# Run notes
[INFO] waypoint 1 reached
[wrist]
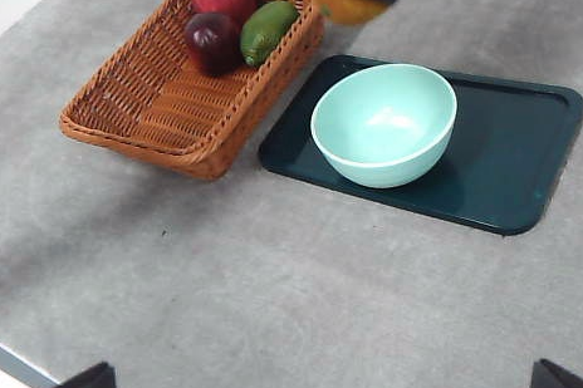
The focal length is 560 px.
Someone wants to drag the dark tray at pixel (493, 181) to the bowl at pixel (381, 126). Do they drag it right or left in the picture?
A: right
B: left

B

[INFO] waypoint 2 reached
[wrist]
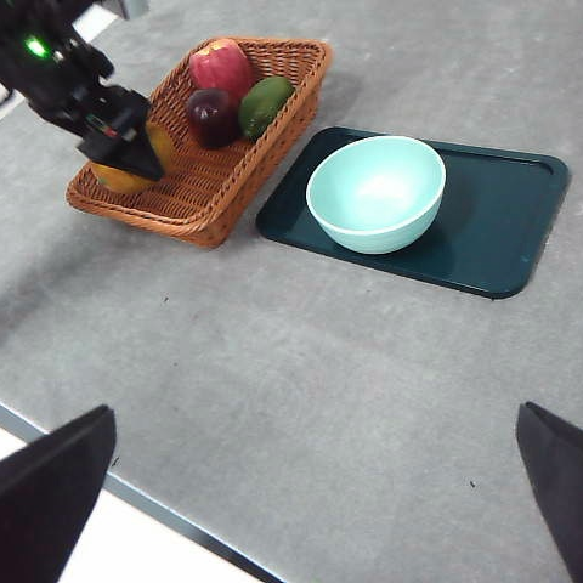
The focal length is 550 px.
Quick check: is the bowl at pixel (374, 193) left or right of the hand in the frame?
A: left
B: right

B

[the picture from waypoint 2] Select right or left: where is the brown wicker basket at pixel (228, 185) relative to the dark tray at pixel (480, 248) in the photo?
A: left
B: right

A

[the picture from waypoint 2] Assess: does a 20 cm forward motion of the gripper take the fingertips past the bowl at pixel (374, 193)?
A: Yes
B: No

B

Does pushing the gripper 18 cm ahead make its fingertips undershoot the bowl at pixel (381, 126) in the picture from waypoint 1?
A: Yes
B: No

A

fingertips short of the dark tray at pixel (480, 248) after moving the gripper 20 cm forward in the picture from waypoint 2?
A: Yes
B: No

A

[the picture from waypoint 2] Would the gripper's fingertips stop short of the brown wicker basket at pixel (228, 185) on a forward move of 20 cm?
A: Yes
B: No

A

